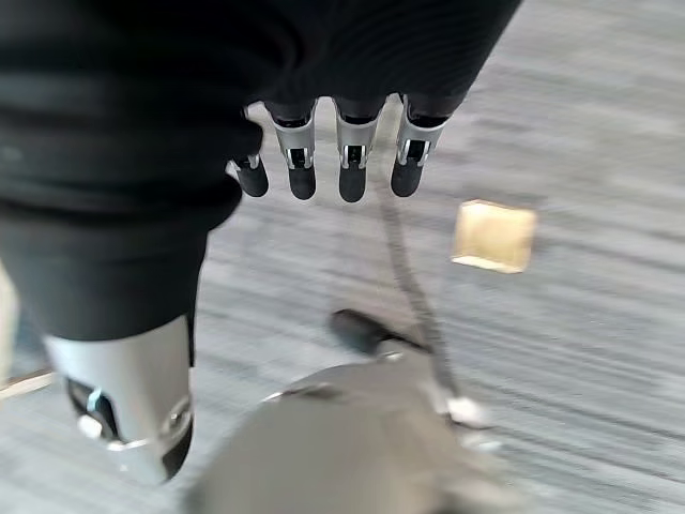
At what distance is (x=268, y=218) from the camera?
58.2cm

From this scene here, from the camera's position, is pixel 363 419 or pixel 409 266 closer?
pixel 363 419

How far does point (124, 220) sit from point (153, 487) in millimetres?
717

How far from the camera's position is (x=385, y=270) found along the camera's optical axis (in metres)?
0.568

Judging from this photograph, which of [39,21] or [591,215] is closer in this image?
[39,21]

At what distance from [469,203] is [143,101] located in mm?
584

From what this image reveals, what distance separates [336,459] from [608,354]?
1.890ft

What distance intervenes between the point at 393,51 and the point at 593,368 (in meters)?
0.636

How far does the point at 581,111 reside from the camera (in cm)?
52.7

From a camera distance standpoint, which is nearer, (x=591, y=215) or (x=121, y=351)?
(x=121, y=351)

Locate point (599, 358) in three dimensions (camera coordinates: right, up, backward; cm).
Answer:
(42.2, -13.3, -52.5)

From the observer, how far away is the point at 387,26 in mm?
61

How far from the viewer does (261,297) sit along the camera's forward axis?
58.9 cm

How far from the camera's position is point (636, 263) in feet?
1.713

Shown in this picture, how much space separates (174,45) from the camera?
0.041 m

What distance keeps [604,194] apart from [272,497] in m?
0.641

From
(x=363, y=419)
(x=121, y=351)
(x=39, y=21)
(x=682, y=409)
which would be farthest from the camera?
(x=682, y=409)

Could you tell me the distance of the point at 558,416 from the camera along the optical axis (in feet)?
1.739

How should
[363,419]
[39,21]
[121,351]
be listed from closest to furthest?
[39,21], [121,351], [363,419]

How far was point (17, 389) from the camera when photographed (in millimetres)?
577

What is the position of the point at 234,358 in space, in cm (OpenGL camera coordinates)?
(-16.1, -14.9, -58.8)

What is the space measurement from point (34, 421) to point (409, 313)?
28.17 inches

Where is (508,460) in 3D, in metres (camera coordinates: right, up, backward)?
(0.287, -0.297, -0.535)
